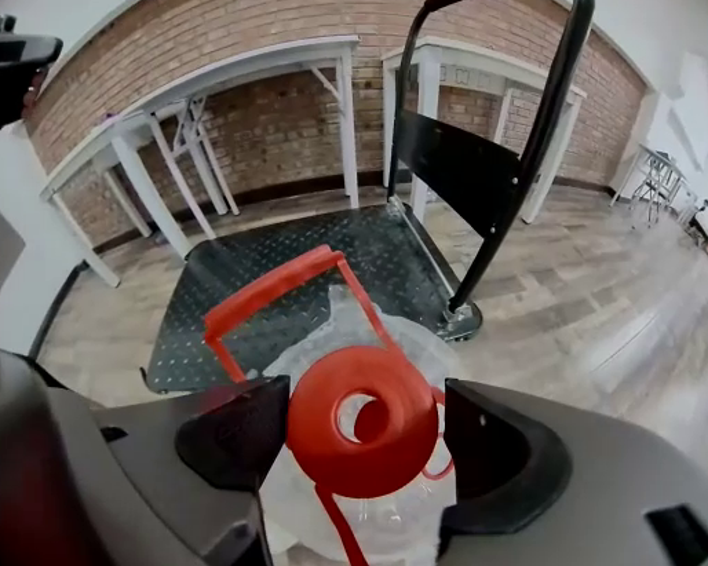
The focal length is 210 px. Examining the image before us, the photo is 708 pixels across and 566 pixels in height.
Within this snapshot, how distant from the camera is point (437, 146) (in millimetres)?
360

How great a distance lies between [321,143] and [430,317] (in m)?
1.120

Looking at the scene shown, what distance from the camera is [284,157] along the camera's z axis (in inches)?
42.88

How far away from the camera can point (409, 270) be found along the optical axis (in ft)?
1.859

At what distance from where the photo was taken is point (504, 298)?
0.668 metres

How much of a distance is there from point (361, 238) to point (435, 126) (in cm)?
39.3

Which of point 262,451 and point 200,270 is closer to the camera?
point 262,451

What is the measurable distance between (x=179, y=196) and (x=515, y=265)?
197.3cm

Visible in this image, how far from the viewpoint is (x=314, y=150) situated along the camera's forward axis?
108.5 cm

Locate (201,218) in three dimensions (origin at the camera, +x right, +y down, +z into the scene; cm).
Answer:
(-71.6, -30.1, 84.0)

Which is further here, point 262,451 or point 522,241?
point 522,241

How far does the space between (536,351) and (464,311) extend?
0.346 meters

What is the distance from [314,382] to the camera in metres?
0.083

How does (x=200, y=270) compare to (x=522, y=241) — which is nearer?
(x=200, y=270)

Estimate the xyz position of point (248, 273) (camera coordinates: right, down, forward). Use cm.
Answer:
(-32.9, -3.0, 61.5)

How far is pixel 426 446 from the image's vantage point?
0.230ft

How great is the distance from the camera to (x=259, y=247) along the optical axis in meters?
0.681

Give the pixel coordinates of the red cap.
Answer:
(397,451)
